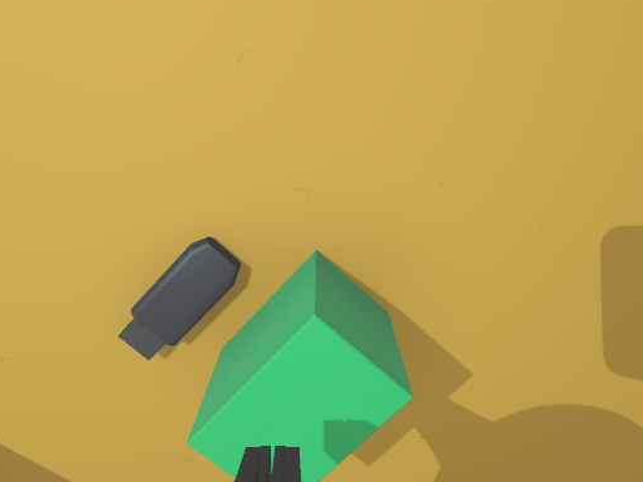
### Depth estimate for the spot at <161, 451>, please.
0.210 m.

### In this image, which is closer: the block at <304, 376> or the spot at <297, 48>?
The block at <304, 376>.

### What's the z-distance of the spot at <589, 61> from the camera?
0.168 m.

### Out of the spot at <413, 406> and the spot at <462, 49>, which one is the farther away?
The spot at <413, 406>.

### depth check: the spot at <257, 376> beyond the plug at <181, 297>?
No.

